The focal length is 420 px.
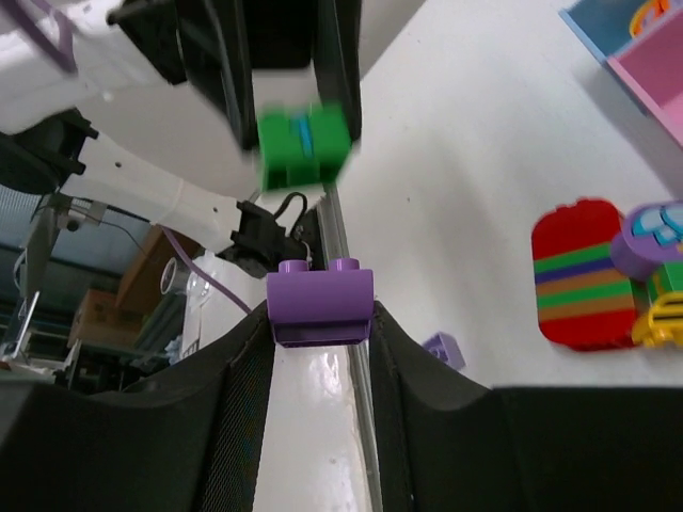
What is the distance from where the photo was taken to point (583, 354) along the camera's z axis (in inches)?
12.01

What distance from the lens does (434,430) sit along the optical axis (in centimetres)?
4.7

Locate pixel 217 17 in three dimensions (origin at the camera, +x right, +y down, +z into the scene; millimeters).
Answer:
(-44, -86, 145)

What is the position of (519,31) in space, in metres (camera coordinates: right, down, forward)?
(0.197, -0.256, 0.459)

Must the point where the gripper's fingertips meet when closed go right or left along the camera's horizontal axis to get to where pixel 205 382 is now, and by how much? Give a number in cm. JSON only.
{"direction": "left", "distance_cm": 1.9}

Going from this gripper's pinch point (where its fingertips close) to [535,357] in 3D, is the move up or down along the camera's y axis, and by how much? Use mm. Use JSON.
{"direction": "down", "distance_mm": 60}

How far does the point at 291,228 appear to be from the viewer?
728 millimetres

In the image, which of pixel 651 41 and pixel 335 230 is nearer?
pixel 651 41

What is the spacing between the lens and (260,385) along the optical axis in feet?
0.370

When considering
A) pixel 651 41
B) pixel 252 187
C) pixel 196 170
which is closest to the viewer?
pixel 651 41

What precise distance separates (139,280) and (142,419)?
173.29 inches

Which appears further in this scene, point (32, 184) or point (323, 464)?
point (323, 464)

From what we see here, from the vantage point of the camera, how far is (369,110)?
0.673 m

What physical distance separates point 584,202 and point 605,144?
0.073m

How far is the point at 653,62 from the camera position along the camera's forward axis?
0.924 ft

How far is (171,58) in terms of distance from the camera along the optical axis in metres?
0.286

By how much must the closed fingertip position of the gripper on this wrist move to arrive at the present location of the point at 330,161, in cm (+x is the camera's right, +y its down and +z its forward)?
(0.2, -5.3, 0.2)

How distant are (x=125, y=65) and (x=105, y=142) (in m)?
0.178

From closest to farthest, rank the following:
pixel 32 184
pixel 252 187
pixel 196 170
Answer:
pixel 32 184 < pixel 196 170 < pixel 252 187

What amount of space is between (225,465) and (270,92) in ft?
2.620

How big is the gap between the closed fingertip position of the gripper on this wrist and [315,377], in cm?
42.7

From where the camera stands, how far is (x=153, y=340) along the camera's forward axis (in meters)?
4.134

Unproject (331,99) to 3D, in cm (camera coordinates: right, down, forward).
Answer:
(-0.4, -6.5, 16.8)

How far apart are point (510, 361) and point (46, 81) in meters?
0.432

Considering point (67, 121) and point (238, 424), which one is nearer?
point (238, 424)

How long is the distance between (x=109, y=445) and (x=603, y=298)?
30.5 centimetres

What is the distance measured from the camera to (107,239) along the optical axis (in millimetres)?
4047
